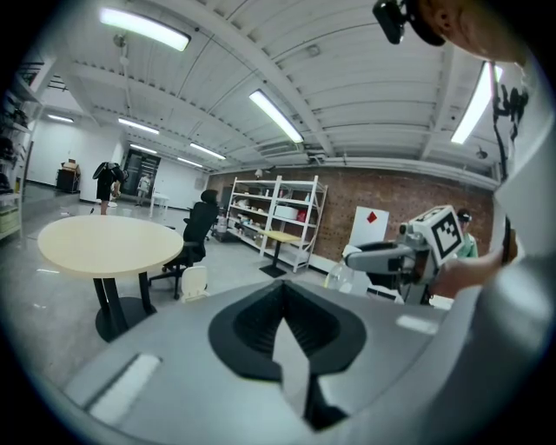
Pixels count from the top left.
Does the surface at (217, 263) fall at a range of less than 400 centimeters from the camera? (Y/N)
Y
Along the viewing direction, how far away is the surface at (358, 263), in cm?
~17.1 centimeters
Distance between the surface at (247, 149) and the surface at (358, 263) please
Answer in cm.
~422.5 centimeters
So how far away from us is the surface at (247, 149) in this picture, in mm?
~3643 millimeters
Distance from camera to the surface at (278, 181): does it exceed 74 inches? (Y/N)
Y
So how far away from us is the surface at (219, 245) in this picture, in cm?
~294.3 centimeters
